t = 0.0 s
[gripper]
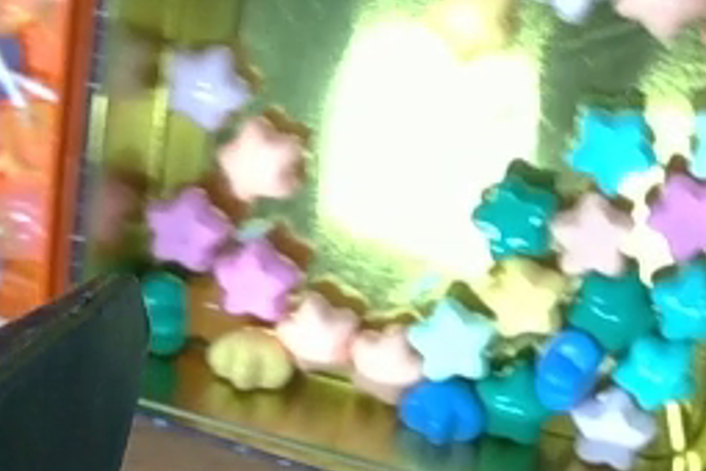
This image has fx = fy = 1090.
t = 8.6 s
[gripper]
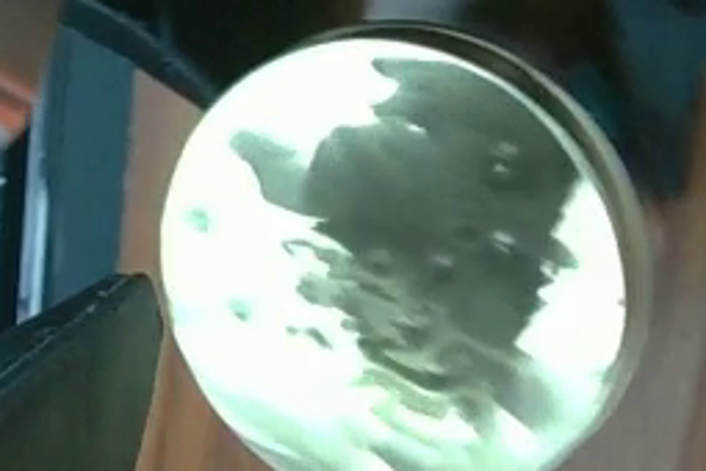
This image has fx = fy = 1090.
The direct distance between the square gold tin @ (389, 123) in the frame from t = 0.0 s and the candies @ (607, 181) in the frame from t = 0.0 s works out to 0.06 meters.
